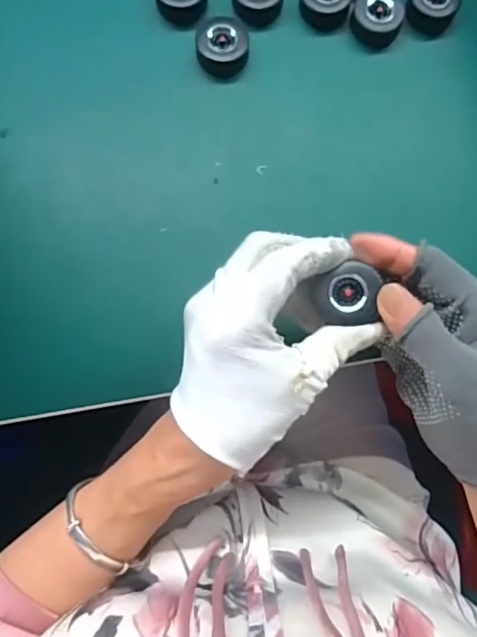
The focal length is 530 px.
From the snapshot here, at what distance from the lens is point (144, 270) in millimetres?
372

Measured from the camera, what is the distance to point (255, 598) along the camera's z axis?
0.31 metres

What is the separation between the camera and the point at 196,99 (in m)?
0.39

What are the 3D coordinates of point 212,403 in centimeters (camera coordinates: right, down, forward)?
(-1.3, 4.3, 26.6)

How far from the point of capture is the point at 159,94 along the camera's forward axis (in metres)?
0.40

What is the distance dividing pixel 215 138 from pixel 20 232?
15.2 cm

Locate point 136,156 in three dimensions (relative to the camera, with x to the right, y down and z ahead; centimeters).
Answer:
(-7.3, -11.7, 38.6)

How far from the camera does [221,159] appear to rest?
15.05 inches

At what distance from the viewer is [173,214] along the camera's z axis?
37.6 centimetres

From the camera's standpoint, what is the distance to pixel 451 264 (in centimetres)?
28.7

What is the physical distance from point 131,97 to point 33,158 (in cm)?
8.4

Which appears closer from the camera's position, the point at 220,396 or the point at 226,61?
the point at 220,396

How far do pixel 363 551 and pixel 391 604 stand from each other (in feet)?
0.19

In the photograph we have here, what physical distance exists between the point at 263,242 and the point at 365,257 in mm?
60

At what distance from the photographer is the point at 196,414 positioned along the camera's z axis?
27.3cm

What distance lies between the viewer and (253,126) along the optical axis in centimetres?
38.6

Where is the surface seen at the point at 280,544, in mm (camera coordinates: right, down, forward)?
(29, 153, 357)

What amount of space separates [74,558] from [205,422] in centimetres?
13.4

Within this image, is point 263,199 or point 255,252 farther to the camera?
point 263,199

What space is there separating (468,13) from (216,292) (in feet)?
1.03
